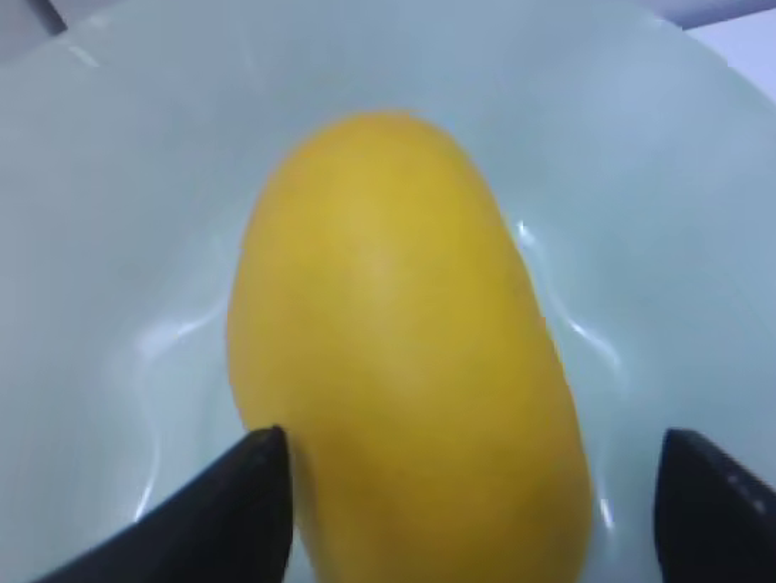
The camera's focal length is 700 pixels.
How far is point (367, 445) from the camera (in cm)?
11.2
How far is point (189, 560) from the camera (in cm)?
8.2
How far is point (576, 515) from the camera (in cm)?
12.3
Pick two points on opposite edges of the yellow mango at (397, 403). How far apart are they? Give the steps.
Physical size ~ 5.0 cm
Endpoints: (291, 443), (555, 346)
Size in the image = sqrt((555 - 291)**2 + (443 - 346)**2) = 281 px
